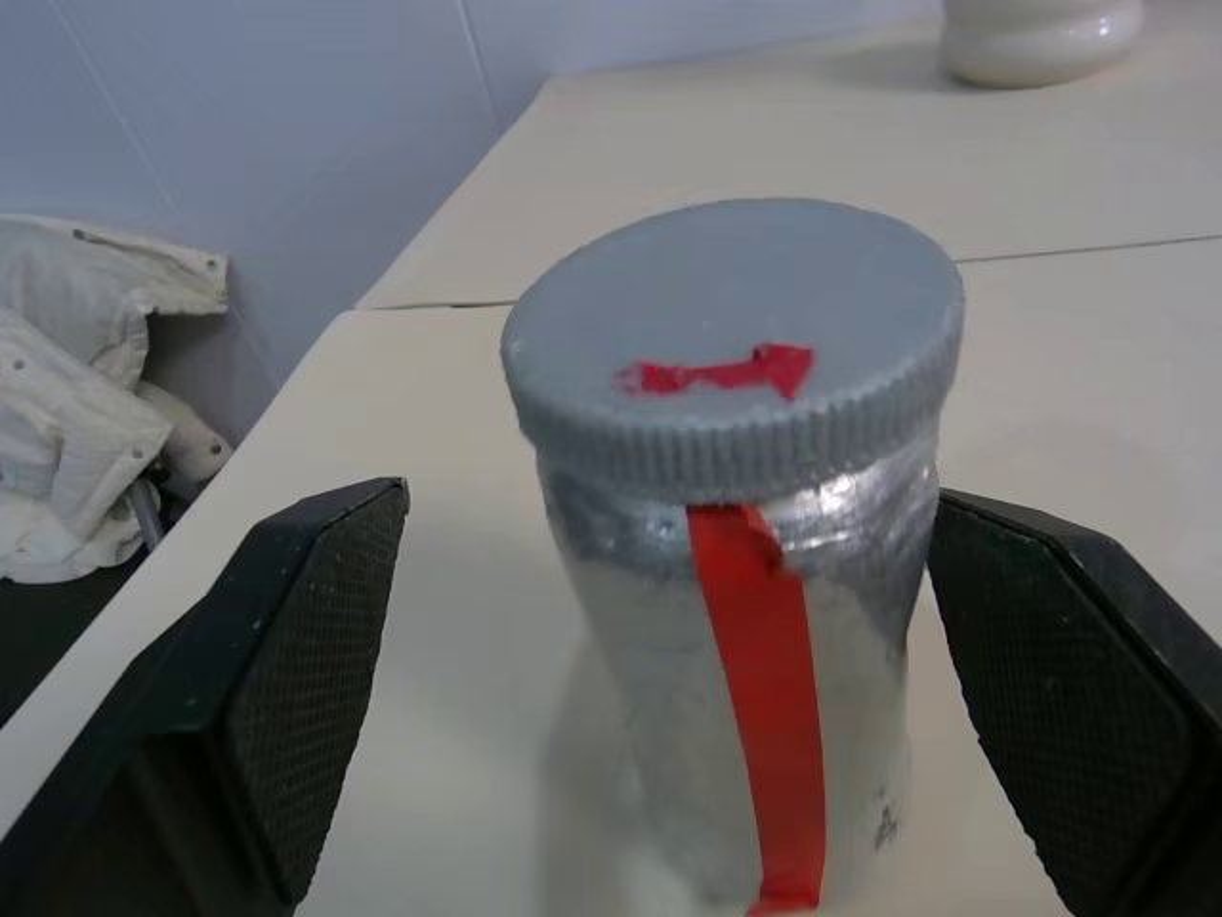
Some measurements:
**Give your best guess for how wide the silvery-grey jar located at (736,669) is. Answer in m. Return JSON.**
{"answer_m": 0.04}

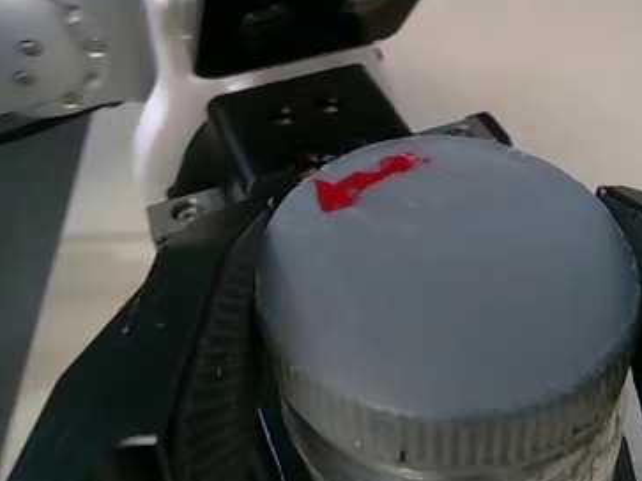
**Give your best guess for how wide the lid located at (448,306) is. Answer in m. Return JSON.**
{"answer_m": 0.05}

